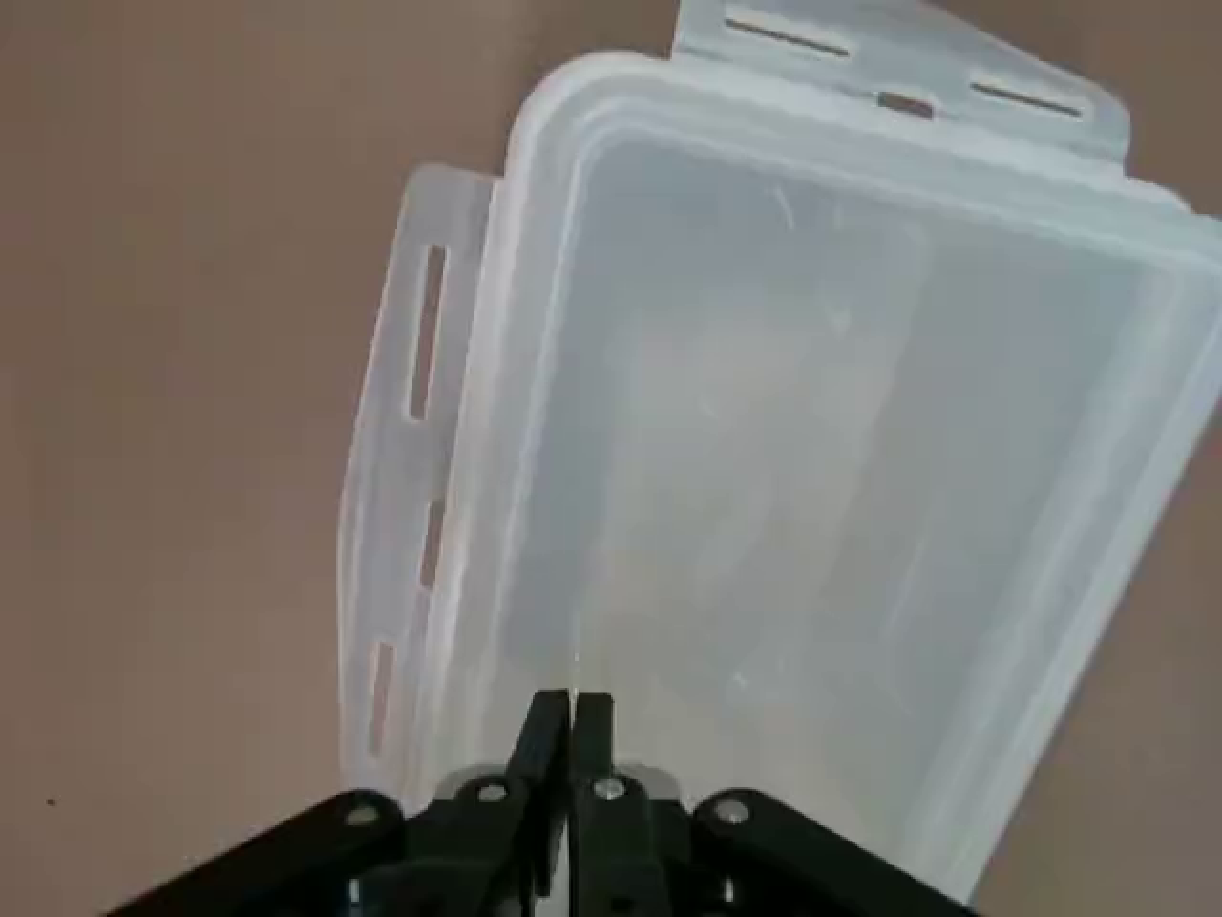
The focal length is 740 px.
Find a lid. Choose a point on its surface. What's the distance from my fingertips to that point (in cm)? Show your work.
Where the fingertips would meet: at (573, 721), depth: about 15.6 cm
Lid: at (823, 478), depth: about 28.3 cm
Forward = object depth - fingertip depth = 28.3 - 15.6 = 12.7 cm
Right of the fingertips: about 8.9 cm
Down from the fingertips: about -4.8 cm
Total distance = sqrt(forward^2 + right^2 + down^2) = sqrt(12.7^2 + 8.9^2 + (-4.8)^2) = 16.2 cm
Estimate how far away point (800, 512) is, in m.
0.287
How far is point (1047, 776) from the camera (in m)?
0.345
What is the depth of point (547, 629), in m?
0.295
